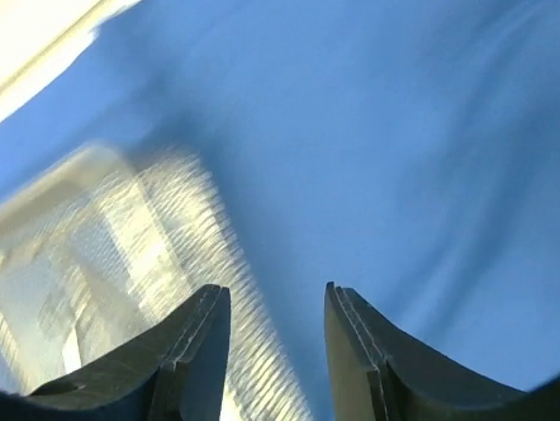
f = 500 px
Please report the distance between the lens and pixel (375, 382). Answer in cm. The camera is 7.8 cm from pixel (375, 382).
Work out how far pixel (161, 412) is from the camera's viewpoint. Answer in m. The camera is 0.069 m from pixel (161, 412).
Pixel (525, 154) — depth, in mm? Its depth is about 226 mm.
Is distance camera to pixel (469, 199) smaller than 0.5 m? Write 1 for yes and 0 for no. 1
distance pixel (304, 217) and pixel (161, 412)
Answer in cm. roughly 22.7 cm
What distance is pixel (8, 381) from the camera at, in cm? Maybe 49.3 cm.
